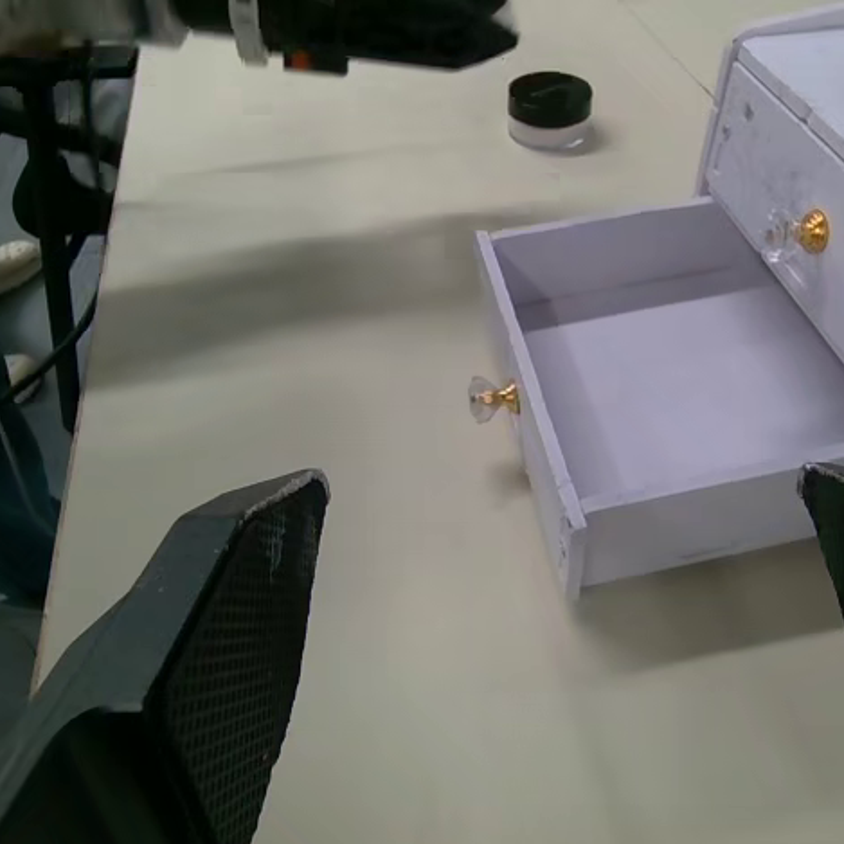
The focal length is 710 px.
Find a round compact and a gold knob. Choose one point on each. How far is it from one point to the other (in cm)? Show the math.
Round compact: pixel (551, 103), depth ≈ 44.5 cm
Gold knob: pixel (816, 225), depth ≈ 23.5 cm
Offset in the image plane ≈ 15.6 cm
Depth offset = 44.5 - 23.5 = 21.0 cm
Straight-line distance = sqrt(offset in the image plane^2 + depth offset^2) = sqrt(15.6^2 + 21.0^2) = 26.2 cm
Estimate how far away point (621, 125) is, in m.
0.475
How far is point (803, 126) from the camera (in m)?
0.237
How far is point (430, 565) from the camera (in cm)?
26.2
